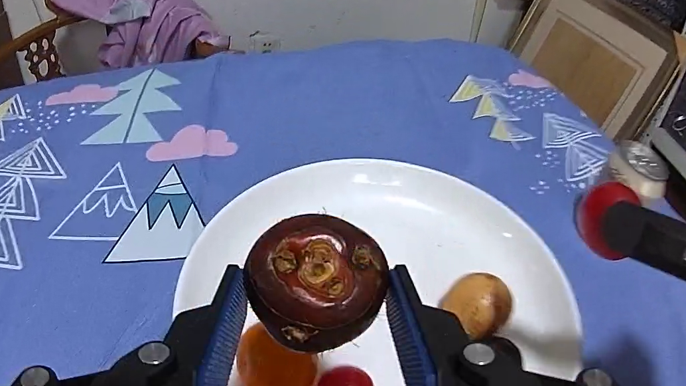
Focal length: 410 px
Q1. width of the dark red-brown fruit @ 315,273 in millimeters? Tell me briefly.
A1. 41 mm or so.

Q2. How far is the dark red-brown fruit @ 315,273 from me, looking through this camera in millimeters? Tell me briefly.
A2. It's roughly 110 mm from the lens.

